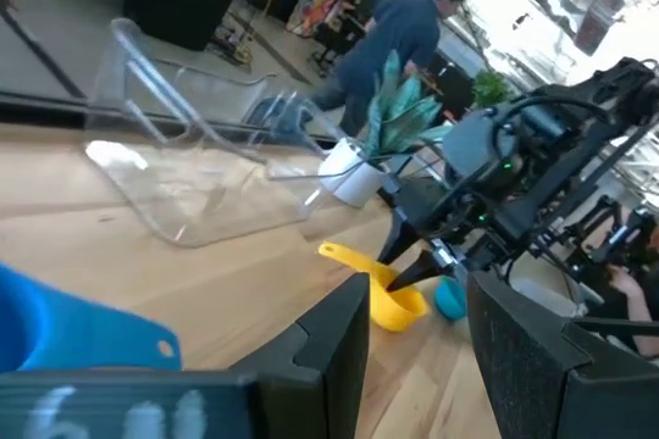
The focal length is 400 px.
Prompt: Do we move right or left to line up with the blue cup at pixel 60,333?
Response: Left, as far as I can tell.

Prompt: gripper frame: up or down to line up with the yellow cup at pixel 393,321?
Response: Move the gripper down.

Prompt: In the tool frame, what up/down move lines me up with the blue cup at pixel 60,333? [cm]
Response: Go 4.8 cm down.

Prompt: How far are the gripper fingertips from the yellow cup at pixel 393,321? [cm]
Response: Around 33.0 cm, I'd say.

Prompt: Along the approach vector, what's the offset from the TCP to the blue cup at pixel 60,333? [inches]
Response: I'd say 1.8 in.

